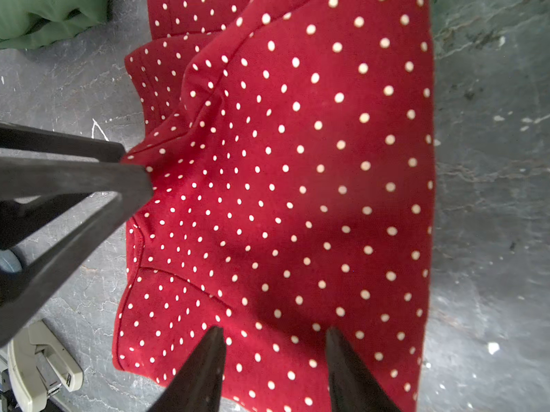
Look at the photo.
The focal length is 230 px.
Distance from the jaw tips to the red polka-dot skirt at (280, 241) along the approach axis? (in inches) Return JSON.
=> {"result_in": 1.4}
